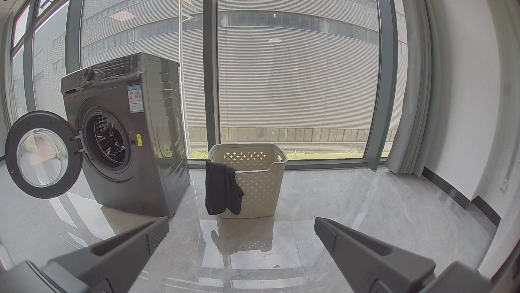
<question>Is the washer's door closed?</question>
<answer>No, the door is wide open.</answer>
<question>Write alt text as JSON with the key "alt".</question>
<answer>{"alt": "A dark front-loading washing machine with its door open, beside a pale basket with a black cloth hanging over its rim, in front of large windows."}</answer>
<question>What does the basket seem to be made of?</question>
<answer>Plastic</answer>
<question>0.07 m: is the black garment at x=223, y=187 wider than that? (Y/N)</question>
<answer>Y</answer>
